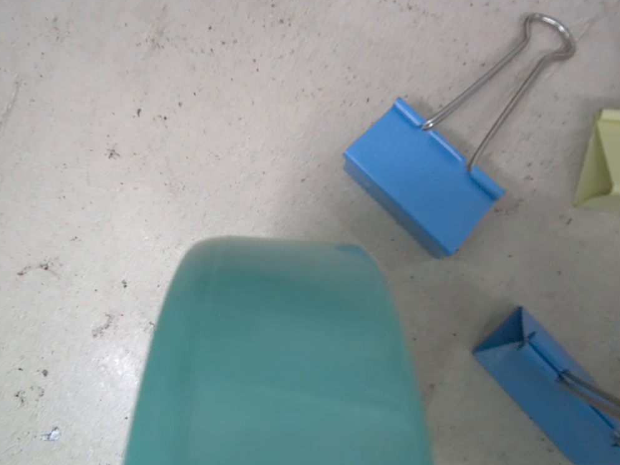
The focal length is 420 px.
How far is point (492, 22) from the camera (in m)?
0.172
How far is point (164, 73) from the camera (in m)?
0.196
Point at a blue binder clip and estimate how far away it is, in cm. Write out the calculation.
Pixel: (419, 177)
Endpoints: (389, 213), (568, 29)
Size in pixels = √((568 − 389)² + (213 − 29)²) = 257 px
True size ≈ 10.3 cm
Depth = focal length × true size ÷ size in pixels = 420 × 10.3 ÷ 257 = 16.8 cm
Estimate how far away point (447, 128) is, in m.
0.172
